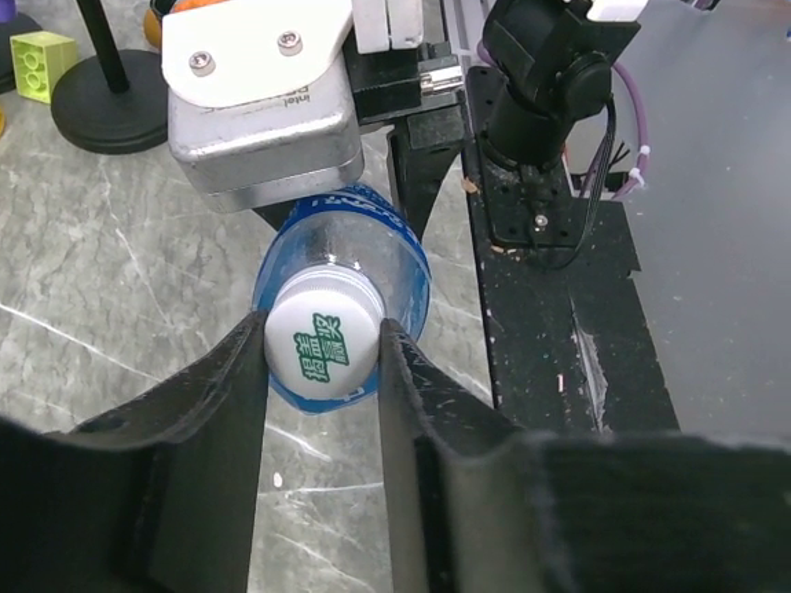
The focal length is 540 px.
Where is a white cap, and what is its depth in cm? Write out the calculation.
Position in the image: (328, 311)
Edge pixels: (312, 398), (333, 266)
Size in the image = √((333 − 312)² + (398 − 266)²) = 134 px
Physical size ≈ 3.4 cm
Distance from the camera = focal length × physical size / size in the image = 540 × 3.4 / 134 = 13.7 cm
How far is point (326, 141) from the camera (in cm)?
11.6
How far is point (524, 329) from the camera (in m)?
0.37
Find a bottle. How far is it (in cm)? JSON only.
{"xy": [345, 268], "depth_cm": 14.5}
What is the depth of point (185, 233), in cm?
39.5
